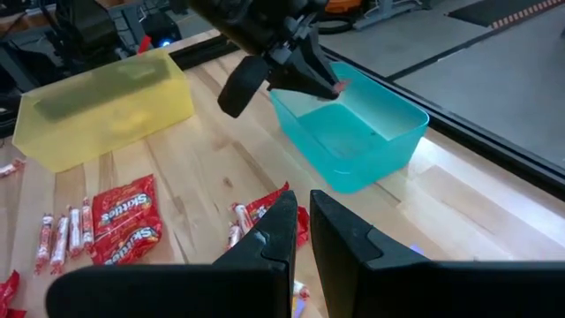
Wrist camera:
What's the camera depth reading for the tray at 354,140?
The depth is 40.0cm.
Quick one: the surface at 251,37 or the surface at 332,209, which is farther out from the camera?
The surface at 251,37.
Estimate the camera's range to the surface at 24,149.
It's roughly 38.8cm from the lens.
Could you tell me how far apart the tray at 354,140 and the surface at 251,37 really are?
Looks like 19.7cm.
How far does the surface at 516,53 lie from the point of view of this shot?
The depth is 215.8cm.
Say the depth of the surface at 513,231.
I'd say 27.8cm.
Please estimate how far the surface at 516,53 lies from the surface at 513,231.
It's about 258.8cm.
